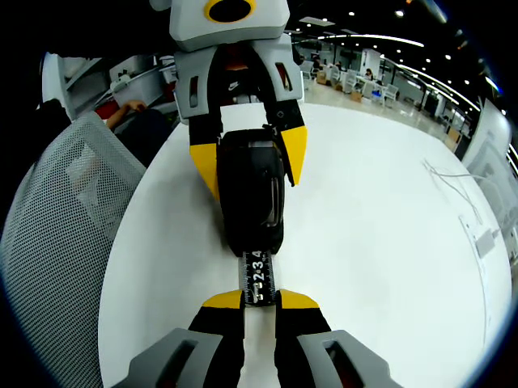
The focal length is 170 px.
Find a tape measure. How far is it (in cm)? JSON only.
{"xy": [256, 262], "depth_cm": 12.9}
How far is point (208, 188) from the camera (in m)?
0.204
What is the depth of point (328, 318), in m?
0.107
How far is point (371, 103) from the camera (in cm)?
277.1
